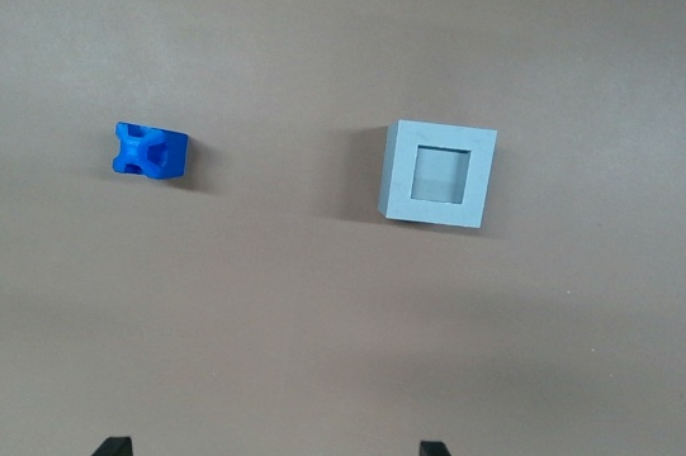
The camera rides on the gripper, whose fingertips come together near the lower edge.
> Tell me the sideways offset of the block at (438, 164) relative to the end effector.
12.3 cm to the right.
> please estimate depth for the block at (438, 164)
45.9 cm.
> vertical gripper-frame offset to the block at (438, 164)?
11.5 cm up.
